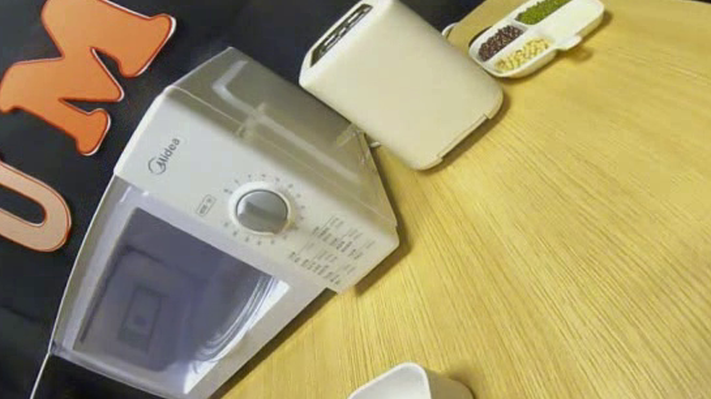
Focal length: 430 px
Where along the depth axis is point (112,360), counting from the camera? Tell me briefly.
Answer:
Point (112,360) has a depth from the camera of 443 mm.
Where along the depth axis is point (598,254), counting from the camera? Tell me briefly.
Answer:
Point (598,254) has a depth from the camera of 247 mm.
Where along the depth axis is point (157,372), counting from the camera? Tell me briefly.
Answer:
Point (157,372) has a depth from the camera of 483 mm.
